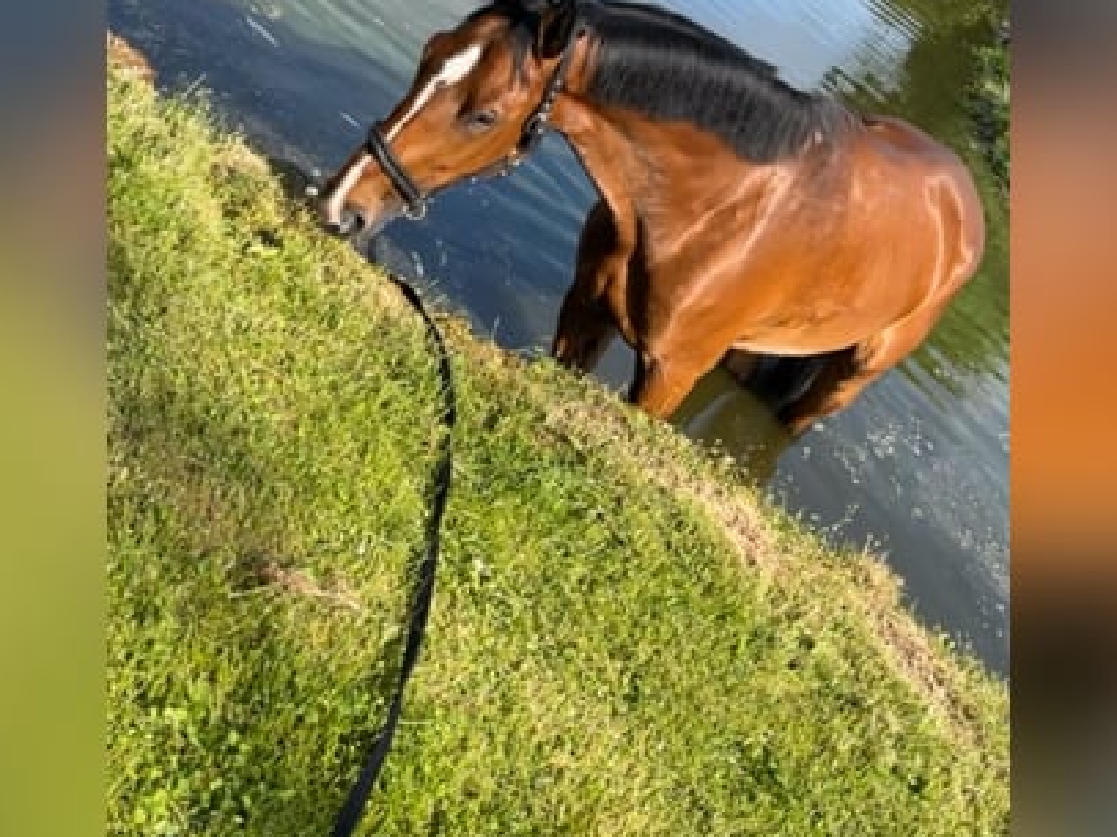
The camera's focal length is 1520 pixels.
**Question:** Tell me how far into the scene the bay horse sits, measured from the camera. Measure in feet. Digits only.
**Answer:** 11.0

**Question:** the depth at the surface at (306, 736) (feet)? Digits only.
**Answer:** 8.5

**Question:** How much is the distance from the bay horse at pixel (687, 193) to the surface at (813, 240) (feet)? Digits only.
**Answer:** 1.2

